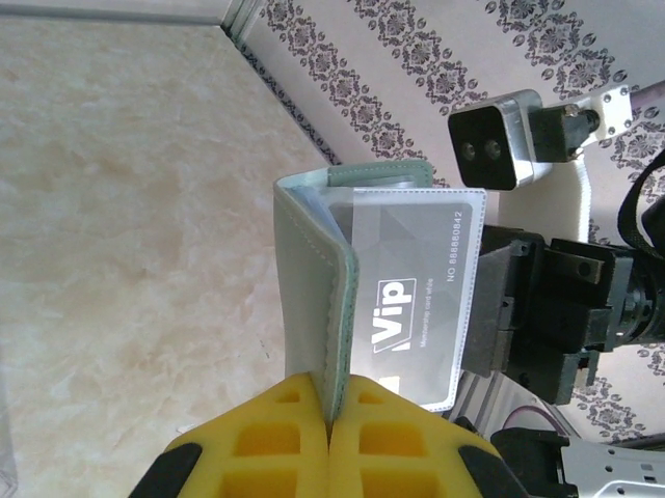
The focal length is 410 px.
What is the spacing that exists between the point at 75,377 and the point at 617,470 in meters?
0.48

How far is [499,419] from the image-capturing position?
61.5 cm

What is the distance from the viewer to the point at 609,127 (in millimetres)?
173

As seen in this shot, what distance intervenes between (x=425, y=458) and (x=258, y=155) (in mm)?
577

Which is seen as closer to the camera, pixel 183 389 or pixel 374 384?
pixel 374 384

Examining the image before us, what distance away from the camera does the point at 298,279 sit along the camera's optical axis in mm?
96

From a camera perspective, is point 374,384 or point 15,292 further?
point 15,292

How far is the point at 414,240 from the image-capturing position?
5.68 inches

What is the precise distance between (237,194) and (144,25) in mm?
306

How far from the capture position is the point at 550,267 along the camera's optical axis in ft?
0.59

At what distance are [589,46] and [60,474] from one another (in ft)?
2.32

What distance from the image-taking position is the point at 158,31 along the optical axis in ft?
2.00

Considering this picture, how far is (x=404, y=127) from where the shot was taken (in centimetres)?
68.0

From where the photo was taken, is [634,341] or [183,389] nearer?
[634,341]

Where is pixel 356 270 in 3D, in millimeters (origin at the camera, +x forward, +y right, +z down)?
(74, 6, 3)

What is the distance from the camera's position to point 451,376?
16.4cm

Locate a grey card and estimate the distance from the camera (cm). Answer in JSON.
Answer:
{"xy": [416, 301], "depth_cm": 15.2}

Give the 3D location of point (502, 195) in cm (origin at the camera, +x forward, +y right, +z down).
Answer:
(21.5, 9.3, -3.0)
